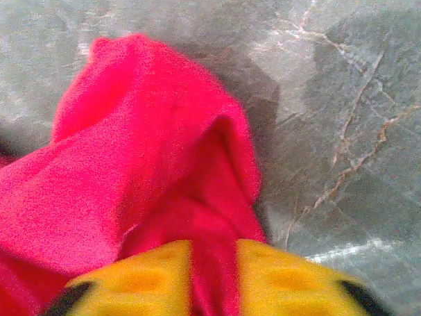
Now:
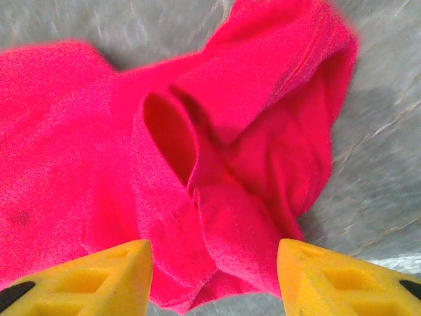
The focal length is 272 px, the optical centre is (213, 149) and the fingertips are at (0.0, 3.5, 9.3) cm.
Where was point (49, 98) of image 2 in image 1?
out of view
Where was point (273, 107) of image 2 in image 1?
[161, 203]
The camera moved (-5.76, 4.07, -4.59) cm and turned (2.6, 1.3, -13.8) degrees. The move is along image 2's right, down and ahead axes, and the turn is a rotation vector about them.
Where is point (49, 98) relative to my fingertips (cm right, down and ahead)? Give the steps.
In image 1: out of view, so can't triangulate
Depth by eye ≈ 22.1 cm
Right of the camera ≈ -13.5 cm
Down from the camera ≈ -4.2 cm
From the fingertips = (right, down, depth) - fingertips = (-13.5, -4.2, 22.1) - (0.0, 3.5, 9.3) = (-13.5, -7.7, 12.8) cm
Between the fingers? no
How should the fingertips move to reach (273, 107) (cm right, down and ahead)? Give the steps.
In image 1: (161, 203)
Lens distortion: small
Without the rotation = (161, 203) rotated by (-2.6, -1.3, 13.8) degrees = (141, 201)
Parallax in x = 141 - 273 = -132 px
Pixels from centre = 141 - 213 = -72 px
Depth = (focal length · move right - pixels from centre · move ahead) / parallax = (272 · (-5.76) - (-72) · (-4.59)) / (-132) = (-1566.72 - 330.48) / (-132) = -1897.2 / (-132) = 14.4 cm
Right of the camera = (x - centre x) · depth / focal length = (273 - 213) · 14.4 / 272 = 3.2 cm
Down from the camera = (y - centre y) · depth / focal length = (107 - 149) · 14.4 / 272 = -2.2 cm
From the fingertips = (right, down, depth) - fingertips = (3.2, -2.2, 14.4) - (0.0, 3.5, 9.3) = (3.2, -5.7, 5.1) cm
Between the fingers? no
